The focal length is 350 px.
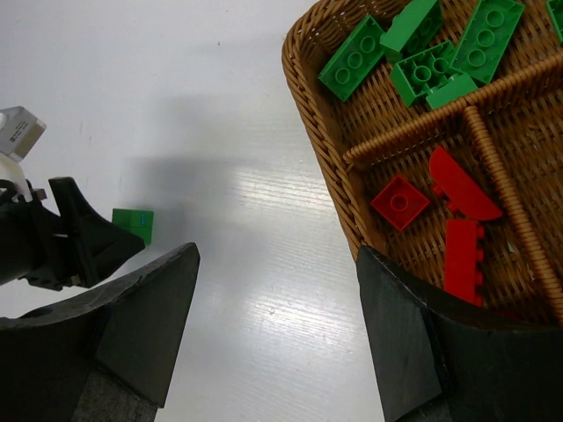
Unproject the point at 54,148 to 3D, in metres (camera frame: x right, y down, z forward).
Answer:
(-0.334, -0.087, 0.490)

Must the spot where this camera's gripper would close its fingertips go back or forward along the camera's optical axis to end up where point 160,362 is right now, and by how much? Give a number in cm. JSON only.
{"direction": "back", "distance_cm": 4.1}

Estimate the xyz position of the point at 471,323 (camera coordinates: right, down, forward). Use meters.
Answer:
(0.036, 0.022, 0.067)

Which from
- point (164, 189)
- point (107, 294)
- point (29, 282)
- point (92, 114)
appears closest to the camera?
point (107, 294)

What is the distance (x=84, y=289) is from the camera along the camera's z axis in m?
0.444

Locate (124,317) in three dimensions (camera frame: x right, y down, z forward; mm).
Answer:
(-41, 27, 85)

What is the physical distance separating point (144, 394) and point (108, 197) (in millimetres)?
393

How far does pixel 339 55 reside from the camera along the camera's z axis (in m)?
0.285

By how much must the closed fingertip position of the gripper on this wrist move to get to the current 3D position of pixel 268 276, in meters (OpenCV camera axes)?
(-0.014, 0.047, 0.187)

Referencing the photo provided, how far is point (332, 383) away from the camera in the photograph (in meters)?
0.304

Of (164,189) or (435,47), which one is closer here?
(435,47)

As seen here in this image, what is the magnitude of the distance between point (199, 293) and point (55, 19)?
0.471m

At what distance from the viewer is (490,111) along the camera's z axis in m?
0.249

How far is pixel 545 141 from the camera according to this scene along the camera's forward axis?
0.810ft

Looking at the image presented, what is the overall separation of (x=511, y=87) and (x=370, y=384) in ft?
0.812

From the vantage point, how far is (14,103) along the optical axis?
54.2cm

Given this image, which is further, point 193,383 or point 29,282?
point 193,383

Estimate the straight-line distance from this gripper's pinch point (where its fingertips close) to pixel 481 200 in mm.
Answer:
160

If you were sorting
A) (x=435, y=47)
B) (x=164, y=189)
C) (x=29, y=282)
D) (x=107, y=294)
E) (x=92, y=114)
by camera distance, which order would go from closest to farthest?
1. (x=107, y=294)
2. (x=435, y=47)
3. (x=29, y=282)
4. (x=164, y=189)
5. (x=92, y=114)

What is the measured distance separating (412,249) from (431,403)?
21.7 centimetres

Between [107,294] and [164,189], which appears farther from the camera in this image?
[164,189]

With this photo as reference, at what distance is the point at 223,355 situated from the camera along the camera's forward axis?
352 millimetres

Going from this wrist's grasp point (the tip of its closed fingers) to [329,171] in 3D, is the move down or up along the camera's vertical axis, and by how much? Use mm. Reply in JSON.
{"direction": "up", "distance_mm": 46}

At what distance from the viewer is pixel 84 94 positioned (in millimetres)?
470

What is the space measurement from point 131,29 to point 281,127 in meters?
0.265

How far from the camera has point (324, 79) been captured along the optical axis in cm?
29.4

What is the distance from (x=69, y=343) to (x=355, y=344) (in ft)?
0.885
